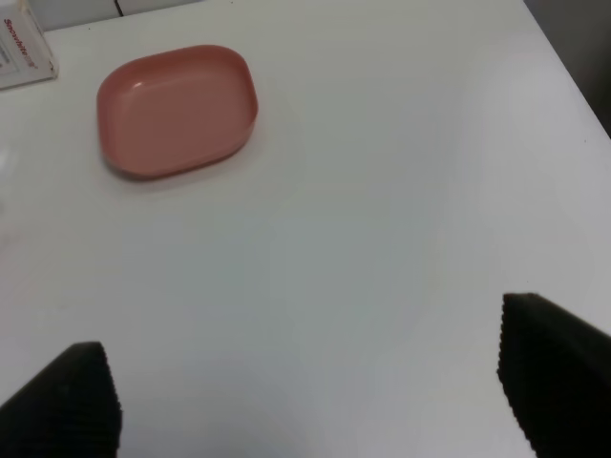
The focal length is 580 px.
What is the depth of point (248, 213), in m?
0.40
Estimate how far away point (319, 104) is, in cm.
46.4
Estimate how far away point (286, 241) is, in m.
0.38
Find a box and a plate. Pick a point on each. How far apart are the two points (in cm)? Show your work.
Box: pixel (23, 44), depth ≈ 47.8 cm
Plate: pixel (177, 109), depth ≈ 47.5 cm
Difference across the image ≈ 13.6 cm
Depth difference = 47.8 − 47.5 = 0.3 cm
Straight-line distance = √(difference across the image² + depth difference²) = √(13.6² + 0.3²) = 13.6 cm
